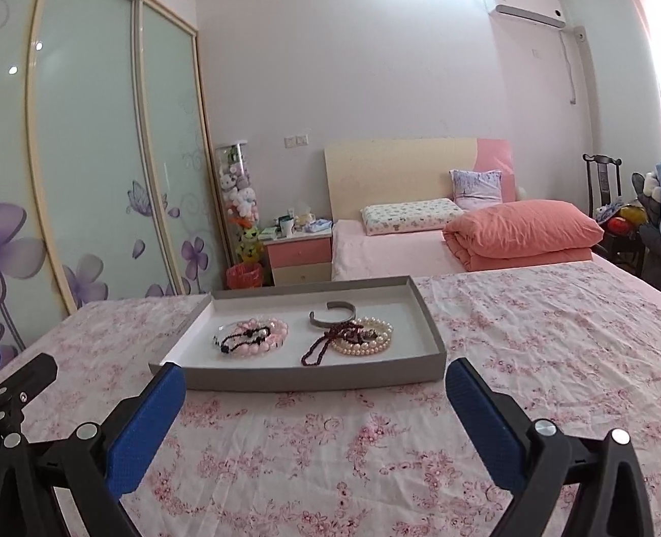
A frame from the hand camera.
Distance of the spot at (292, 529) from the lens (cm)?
Roughly 15.8 centimeters
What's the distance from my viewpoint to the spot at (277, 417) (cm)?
Roughly 26.8 centimeters
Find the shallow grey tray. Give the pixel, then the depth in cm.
(311, 378), 29.0 centimeters
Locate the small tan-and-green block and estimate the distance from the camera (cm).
I can't see the small tan-and-green block here.
